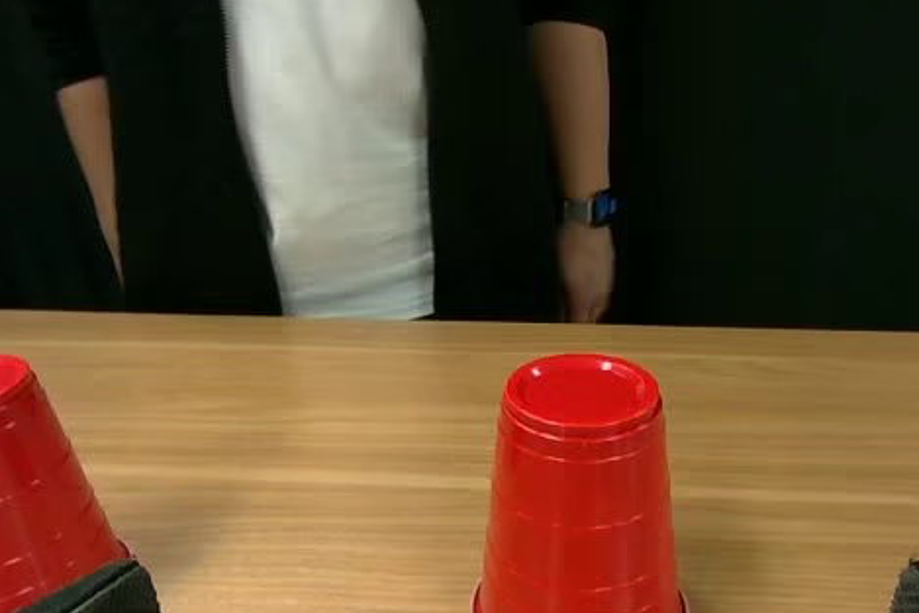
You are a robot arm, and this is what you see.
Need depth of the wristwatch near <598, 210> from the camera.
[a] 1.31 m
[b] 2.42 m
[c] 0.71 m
[c] 0.71 m
